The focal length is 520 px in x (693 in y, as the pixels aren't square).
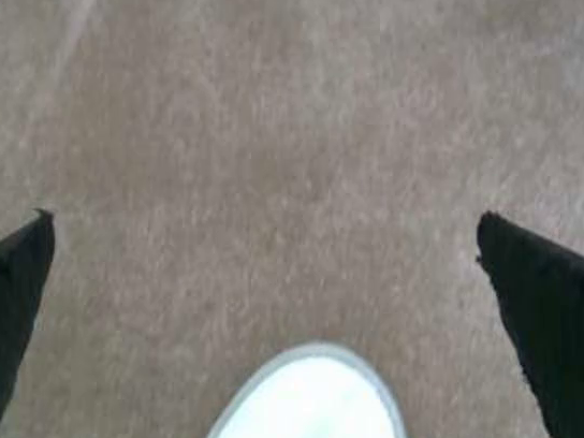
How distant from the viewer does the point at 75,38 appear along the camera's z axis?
0.499 m

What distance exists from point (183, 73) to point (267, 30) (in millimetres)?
88

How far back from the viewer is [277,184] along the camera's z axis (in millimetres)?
413

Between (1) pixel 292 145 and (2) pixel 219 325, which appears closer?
(2) pixel 219 325

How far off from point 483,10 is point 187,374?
374 mm

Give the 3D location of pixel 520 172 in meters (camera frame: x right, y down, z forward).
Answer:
(0.171, -0.026, 0.420)

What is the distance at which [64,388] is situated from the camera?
0.332 m

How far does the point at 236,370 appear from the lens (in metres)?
0.340

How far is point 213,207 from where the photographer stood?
1.318 ft

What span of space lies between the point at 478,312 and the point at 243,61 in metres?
0.257

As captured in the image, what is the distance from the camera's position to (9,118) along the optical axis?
17.58 inches

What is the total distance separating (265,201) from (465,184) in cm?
15.1

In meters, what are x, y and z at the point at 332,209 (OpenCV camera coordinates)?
(0.029, -0.005, 0.402)

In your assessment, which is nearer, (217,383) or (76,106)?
(217,383)

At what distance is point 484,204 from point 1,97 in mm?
424

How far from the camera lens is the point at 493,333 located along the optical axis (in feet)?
1.172

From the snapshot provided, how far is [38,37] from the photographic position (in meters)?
0.500

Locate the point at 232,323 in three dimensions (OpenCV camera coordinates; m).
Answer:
(-0.042, 0.054, 0.357)

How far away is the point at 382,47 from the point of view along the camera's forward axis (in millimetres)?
487

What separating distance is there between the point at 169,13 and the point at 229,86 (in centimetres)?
10.7

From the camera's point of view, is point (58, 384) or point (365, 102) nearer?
point (58, 384)
